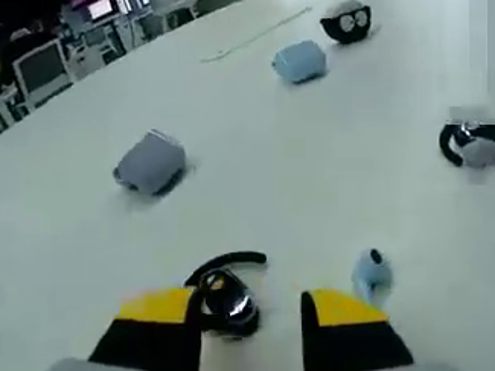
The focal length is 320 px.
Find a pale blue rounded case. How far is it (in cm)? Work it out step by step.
Position in the image: (297, 63)
Opposite edges: (276, 71), (325, 54)
Span in the image = sqrt((325 - 276)**2 + (71 - 54)**2) = 52 px
Actual span ~ 5.5 cm
Depth = focal length * actual span / span in the image = 320 * 5.5 / 52 = 33.8 cm
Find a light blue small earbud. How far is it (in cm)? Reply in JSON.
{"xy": [369, 274], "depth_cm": 11.5}
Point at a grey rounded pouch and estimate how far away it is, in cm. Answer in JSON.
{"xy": [153, 163], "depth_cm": 23.0}
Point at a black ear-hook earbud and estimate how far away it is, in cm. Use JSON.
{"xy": [224, 294], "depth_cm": 12.2}
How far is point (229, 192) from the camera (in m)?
0.209
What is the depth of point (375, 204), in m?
0.159
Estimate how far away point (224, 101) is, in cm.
34.7
